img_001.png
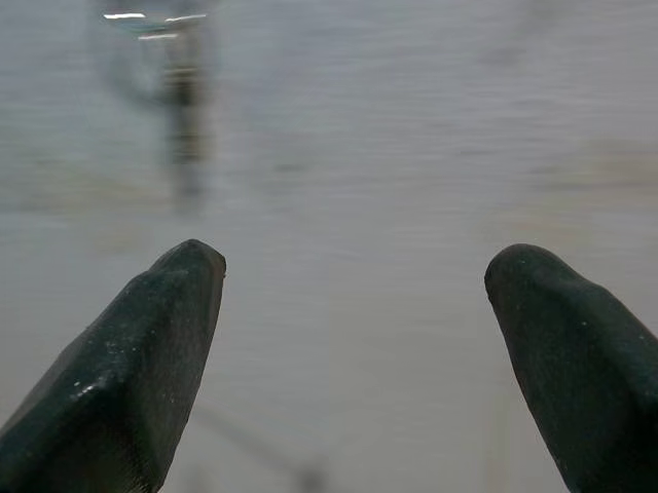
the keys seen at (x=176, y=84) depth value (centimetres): 16.8
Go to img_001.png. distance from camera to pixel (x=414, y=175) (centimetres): 18.9
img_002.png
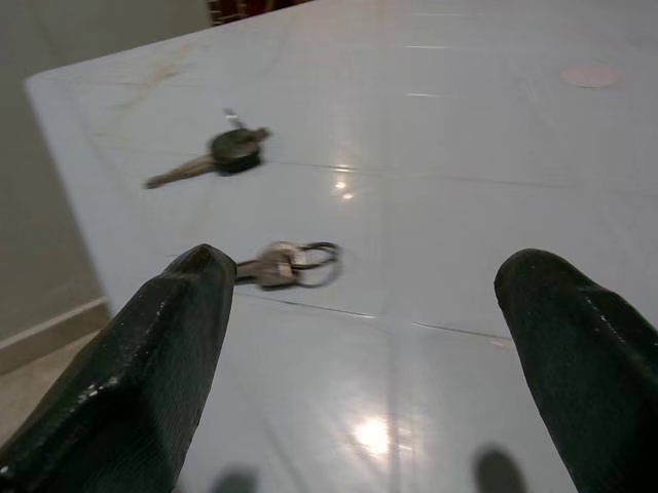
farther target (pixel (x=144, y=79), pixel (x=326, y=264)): pixel (x=144, y=79)
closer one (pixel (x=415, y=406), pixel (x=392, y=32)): pixel (x=415, y=406)
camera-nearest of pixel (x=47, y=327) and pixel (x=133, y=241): pixel (x=133, y=241)
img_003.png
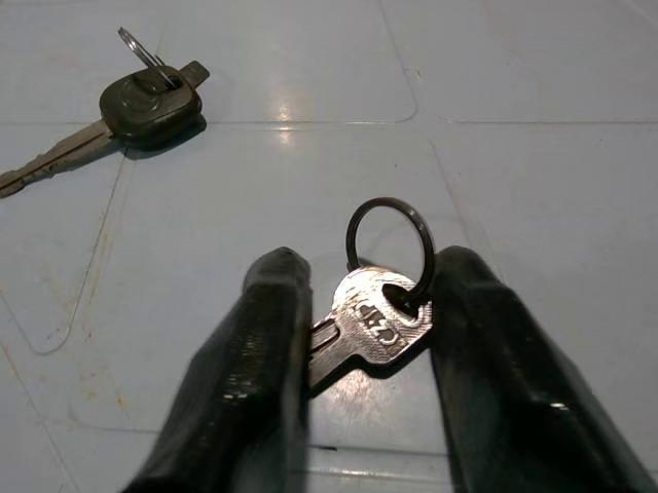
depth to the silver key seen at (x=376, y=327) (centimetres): 9.8
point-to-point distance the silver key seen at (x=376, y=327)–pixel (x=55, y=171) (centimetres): 12.1
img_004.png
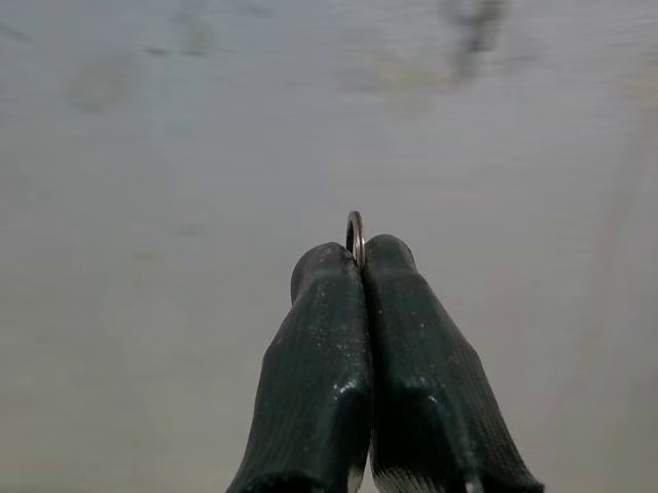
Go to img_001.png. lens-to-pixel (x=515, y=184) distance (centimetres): 18.9
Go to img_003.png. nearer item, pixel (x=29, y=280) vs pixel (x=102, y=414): pixel (x=102, y=414)
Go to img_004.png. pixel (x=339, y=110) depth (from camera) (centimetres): 39.8
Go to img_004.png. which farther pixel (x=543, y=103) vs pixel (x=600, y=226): pixel (x=600, y=226)
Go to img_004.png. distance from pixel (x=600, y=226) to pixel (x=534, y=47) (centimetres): 20.9
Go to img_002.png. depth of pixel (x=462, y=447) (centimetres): 13.6
